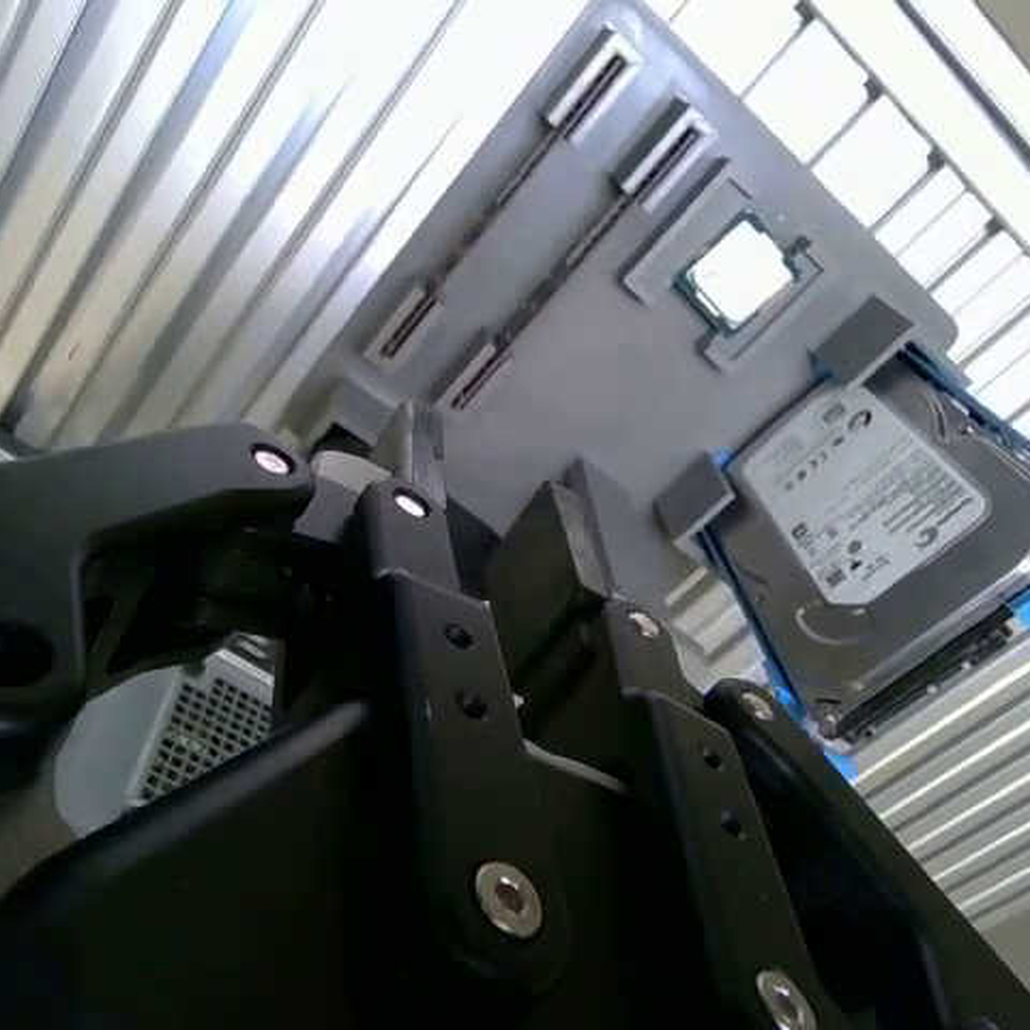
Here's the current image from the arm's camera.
State whether the silver hard drive lies to the right or left of the grey holder near 574,385 as seen in the image.
=> Right
Is the silver hard drive too wide to fit between gripper fingers opened all the way to 200 mm? Reply YES or NO.
=> NO
